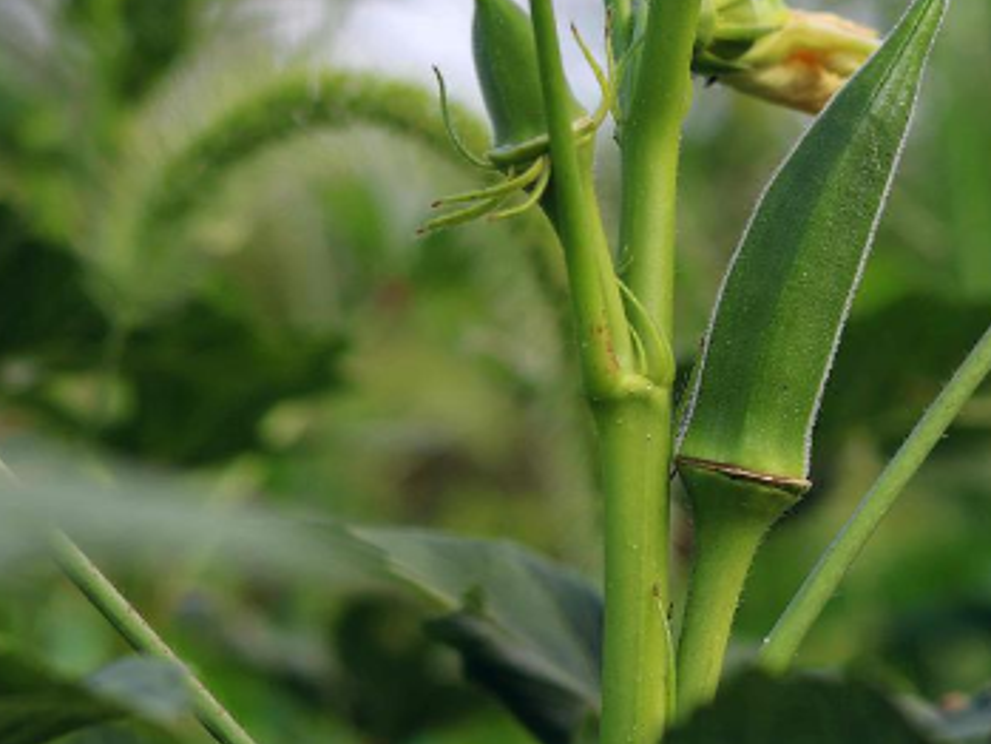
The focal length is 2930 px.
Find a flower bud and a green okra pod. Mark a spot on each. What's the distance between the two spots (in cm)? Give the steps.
Flower bud: pixel (776, 46), depth ≈ 53.1 cm
Green okra pod: pixel (787, 330), depth ≈ 50.4 cm
Difference across the image ≈ 5.0 cm
Depth difference = 53.1 - 50.4 = 2.7 cm
Distance = sqrt(difference across the image^2 + depth difference^2) = sqrt(5.0^2 + 2.7^2) = 5.7 cm
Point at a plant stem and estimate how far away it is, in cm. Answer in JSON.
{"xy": [983, 364], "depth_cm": 51.0}
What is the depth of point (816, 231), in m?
0.510
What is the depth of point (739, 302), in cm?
50.5
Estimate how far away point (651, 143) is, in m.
0.494
